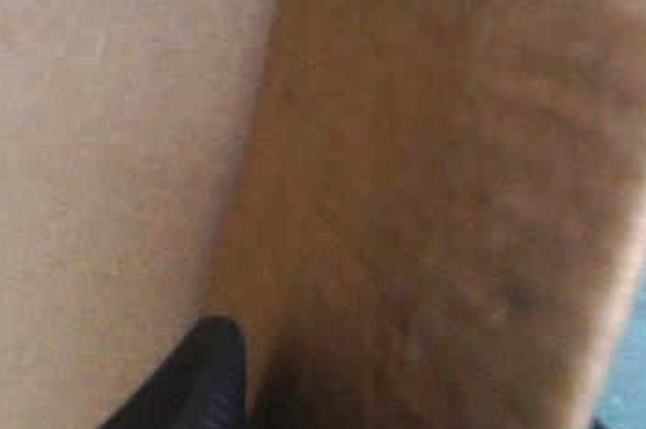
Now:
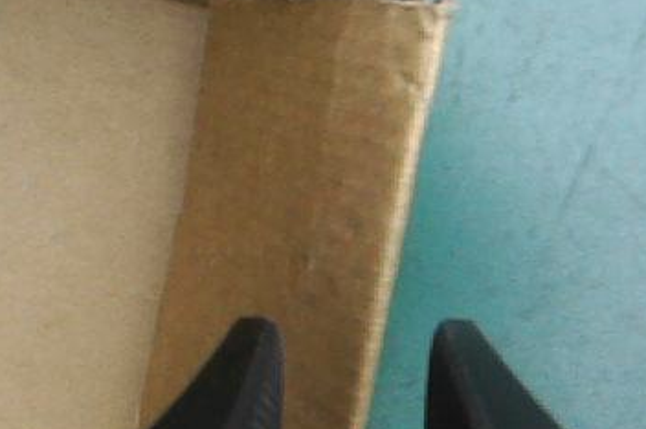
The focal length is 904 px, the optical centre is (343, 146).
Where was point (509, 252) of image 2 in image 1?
hidden
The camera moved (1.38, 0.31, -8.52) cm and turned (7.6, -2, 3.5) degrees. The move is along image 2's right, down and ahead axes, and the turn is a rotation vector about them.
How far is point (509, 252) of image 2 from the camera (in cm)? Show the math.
Match in image 1: hidden, so can't triangulate
Depth by eye: about 24.9 cm
